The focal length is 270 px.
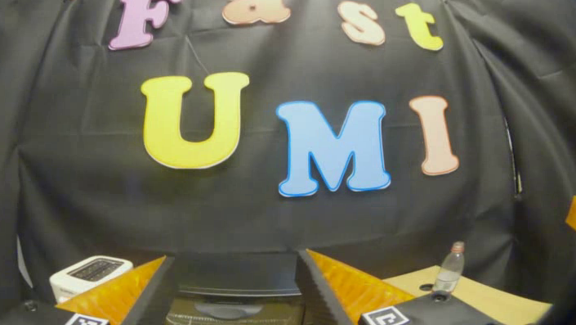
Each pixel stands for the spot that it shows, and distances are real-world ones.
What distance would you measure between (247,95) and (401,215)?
0.68 metres

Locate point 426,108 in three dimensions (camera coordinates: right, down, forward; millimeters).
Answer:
(545, -213, 886)

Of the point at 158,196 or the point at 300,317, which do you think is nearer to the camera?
the point at 300,317

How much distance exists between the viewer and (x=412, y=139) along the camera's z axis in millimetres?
862

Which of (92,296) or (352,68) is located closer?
(92,296)

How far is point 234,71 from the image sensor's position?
2.635 feet

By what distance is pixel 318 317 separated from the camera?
0.10m

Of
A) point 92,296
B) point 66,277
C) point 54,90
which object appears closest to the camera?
point 92,296

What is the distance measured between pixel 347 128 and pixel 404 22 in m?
0.69

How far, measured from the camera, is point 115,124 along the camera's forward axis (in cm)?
70.2

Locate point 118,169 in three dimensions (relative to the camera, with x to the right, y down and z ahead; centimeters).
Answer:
(-52.2, 3.6, 68.9)

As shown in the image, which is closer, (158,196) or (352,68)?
(158,196)

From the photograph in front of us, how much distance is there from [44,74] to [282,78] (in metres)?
0.94

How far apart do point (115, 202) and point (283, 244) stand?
1.774ft

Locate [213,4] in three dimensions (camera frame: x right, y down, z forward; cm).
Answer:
(-26.6, -72.7, 85.0)

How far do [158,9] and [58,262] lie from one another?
3.981 feet

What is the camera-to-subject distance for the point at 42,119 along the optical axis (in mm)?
614

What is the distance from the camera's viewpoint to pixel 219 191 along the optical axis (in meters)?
0.75

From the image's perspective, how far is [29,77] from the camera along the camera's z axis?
0.57 metres

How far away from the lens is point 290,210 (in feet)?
2.54

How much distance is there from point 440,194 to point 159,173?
0.97 meters

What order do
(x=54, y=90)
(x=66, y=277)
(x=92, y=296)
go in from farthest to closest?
1. (x=54, y=90)
2. (x=66, y=277)
3. (x=92, y=296)

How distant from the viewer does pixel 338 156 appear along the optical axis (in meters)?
0.82
